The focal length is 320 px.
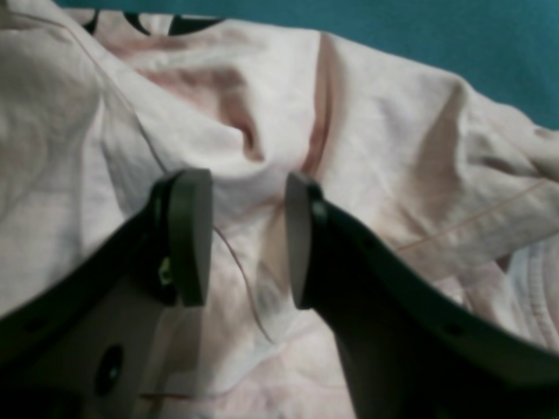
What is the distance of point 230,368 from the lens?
14.4cm

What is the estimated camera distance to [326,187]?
0.446 feet

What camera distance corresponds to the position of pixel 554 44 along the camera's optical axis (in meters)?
0.177

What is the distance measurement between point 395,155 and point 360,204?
2.7cm

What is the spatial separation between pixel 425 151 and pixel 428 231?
35 mm

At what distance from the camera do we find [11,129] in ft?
0.481

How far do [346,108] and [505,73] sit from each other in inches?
3.73

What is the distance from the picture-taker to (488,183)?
0.131m

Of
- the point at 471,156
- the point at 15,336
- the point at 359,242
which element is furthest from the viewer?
the point at 471,156

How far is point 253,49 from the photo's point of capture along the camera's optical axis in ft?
0.459

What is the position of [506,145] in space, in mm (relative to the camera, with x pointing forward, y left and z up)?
(134, -88, 25)

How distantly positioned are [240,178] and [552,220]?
11.5 centimetres

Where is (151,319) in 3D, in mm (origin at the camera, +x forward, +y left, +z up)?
(85, 36, -31)

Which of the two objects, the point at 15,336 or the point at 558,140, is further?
the point at 558,140

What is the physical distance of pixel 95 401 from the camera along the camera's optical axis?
0.199 ft

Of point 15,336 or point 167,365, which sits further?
point 167,365

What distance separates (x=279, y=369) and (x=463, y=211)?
0.341 ft

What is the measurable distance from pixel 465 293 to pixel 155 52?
7.16 inches

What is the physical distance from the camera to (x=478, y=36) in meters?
0.174

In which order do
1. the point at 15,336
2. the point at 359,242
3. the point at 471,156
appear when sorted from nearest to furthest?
the point at 15,336, the point at 359,242, the point at 471,156

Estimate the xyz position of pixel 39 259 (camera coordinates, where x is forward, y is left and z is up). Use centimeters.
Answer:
(13.1, 10.6, -2.2)

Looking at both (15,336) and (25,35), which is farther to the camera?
(25,35)

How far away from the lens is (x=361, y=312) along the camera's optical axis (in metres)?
0.075
